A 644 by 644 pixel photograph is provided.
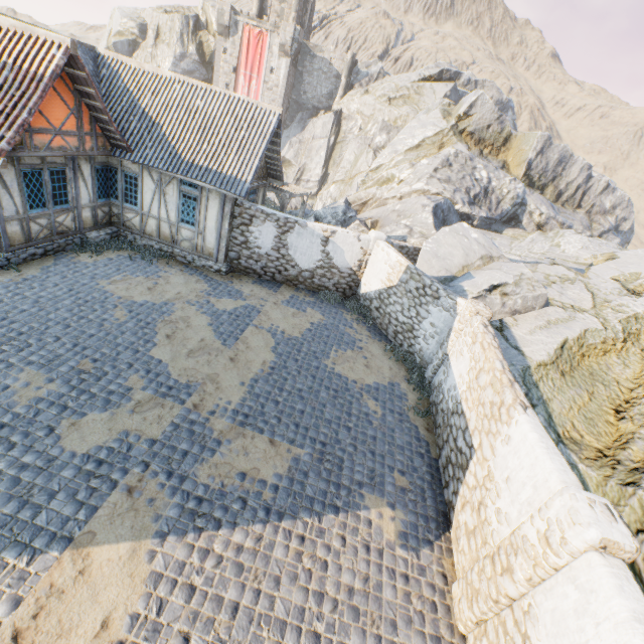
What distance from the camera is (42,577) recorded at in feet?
14.9

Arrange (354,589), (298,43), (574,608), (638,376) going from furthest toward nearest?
(298,43) → (638,376) → (354,589) → (574,608)

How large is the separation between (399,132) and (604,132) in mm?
56286

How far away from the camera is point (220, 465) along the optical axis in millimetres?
6621

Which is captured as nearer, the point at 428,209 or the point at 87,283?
the point at 87,283

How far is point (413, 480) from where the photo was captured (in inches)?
301

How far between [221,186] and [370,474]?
418 inches

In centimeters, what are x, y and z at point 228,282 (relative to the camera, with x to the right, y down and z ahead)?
(-384, -164, 1328)

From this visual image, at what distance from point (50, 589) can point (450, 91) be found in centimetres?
4528

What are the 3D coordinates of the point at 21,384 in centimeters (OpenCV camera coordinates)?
(-642, 134, 688)

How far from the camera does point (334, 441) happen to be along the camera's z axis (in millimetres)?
7957

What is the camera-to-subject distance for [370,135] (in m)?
34.2

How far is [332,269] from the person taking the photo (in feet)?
47.1

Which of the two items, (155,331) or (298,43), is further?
(298,43)

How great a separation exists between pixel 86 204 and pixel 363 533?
1416cm

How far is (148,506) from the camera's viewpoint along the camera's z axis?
18.5 ft

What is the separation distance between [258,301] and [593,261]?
55.5 ft

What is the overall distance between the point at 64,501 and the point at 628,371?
45.2 ft

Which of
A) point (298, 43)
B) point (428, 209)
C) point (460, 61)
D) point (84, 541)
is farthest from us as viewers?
point (460, 61)

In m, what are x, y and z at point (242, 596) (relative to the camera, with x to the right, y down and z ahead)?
(-1.23, 4.23, 4.96)

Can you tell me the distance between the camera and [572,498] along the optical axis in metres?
4.20

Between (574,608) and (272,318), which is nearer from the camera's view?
(574,608)

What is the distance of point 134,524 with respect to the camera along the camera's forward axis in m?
5.35
